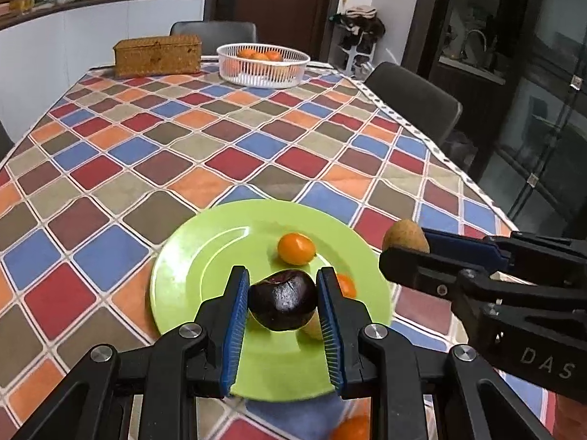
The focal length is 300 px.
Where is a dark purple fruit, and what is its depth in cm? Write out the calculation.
Location: (284, 299)
Opposite edges: (255, 318), (314, 284)
Size in the image = sqrt((314 - 255)^2 + (318 - 284)^2) = 68 px
True size: about 2.7 cm
Distance from the camera = focal length * true size / size in the image = 300 * 2.7 / 68 = 11.9 cm
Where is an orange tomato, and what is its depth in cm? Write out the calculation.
Location: (295, 247)
Opposite edges: (282, 236), (308, 262)
Size in the image = sqrt((308 - 282)^2 + (262 - 236)^2) = 37 px
True size: about 3.6 cm
Distance from the camera = focal length * true size / size in the image = 300 * 3.6 / 37 = 29.2 cm
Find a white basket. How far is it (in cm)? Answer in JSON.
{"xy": [251, 73], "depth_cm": 72.5}
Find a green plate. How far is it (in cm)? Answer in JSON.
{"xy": [281, 366], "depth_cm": 20.5}
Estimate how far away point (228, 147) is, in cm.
46.9
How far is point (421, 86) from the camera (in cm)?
67.9
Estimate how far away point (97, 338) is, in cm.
20.1
